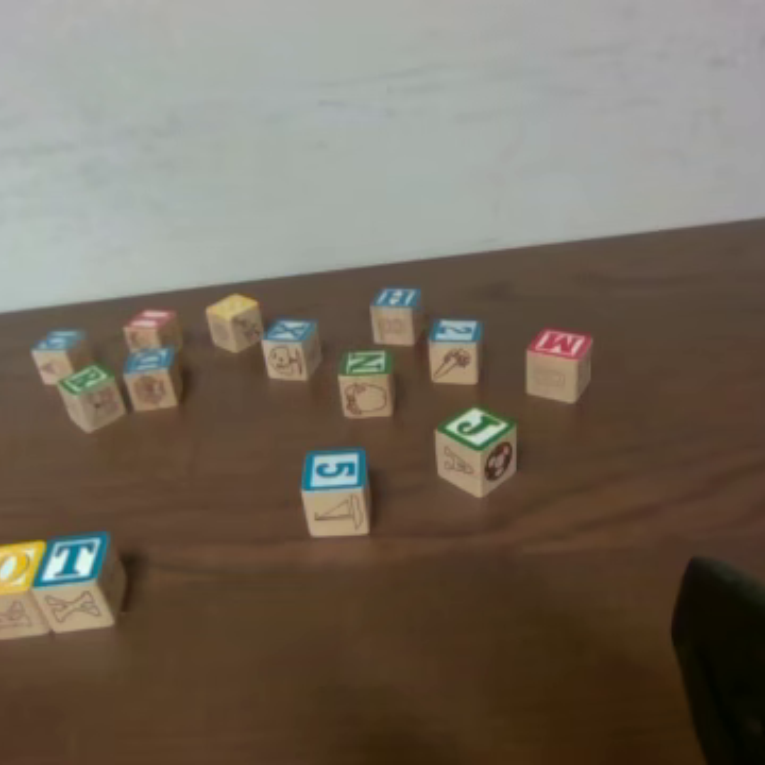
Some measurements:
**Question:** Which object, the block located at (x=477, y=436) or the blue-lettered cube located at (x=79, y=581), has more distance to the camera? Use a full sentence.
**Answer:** Of the block located at (x=477, y=436) and the blue-lettered cube located at (x=79, y=581), the more remote from the camera is the block.

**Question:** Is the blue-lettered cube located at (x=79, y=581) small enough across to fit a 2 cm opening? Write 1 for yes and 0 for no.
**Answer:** 0

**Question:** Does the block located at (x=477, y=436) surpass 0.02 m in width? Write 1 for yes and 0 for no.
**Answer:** 1

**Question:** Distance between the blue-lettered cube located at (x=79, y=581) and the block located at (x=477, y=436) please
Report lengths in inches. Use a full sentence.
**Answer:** The distance from the blue-lettered cube located at (x=79, y=581) to the block located at (x=477, y=436) is 7.7 in.

